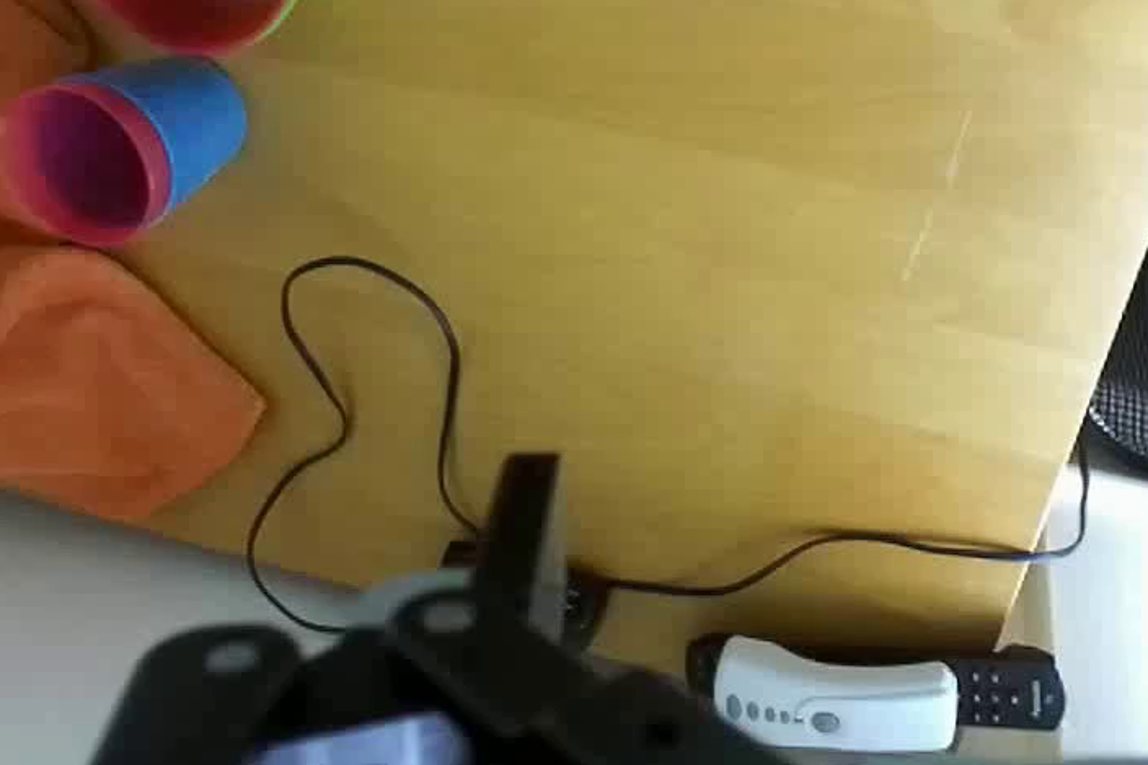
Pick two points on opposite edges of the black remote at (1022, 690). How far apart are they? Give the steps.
Real size ≈ 5.8 cm
Edges: (957, 703), (1061, 683)
Size in pixels = sqrt((1061 - 957)^2 + (703 - 683)^2) = 106 px
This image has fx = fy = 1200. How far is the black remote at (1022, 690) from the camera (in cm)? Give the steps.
Distance = focal length * real size / size in pixels = 1200 * 5.8 / 106 = 65.7 cm
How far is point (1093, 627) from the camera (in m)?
0.88
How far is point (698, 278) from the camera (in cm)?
61.4
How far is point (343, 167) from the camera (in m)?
0.63
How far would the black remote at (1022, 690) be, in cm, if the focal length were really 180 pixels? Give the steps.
Distance = focal length * real size / size in pixels = 180 * 5.8 / 106 = 9.8 cm
